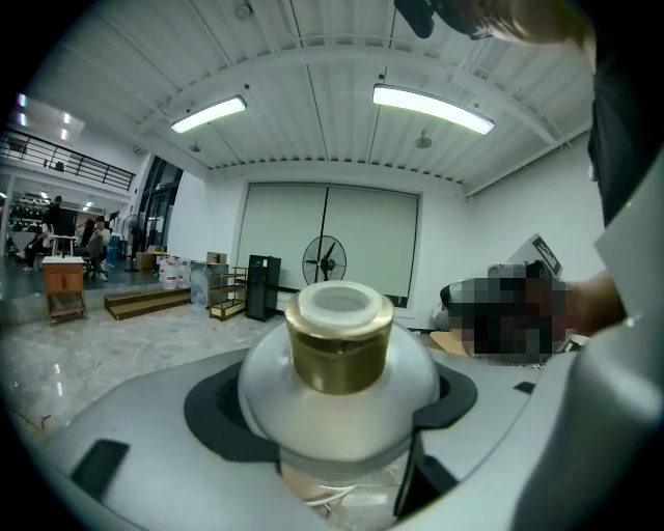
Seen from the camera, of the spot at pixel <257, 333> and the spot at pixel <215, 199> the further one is the spot at pixel <215, 199>.
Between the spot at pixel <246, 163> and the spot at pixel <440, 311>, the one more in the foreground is the spot at pixel <440, 311>.
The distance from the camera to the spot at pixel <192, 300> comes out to 2.39m.
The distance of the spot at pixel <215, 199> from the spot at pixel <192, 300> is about 2.26m.
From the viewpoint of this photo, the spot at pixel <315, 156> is 2.50m away.
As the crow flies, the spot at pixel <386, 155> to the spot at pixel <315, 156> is 1.24m.
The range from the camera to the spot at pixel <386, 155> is 2.21m.
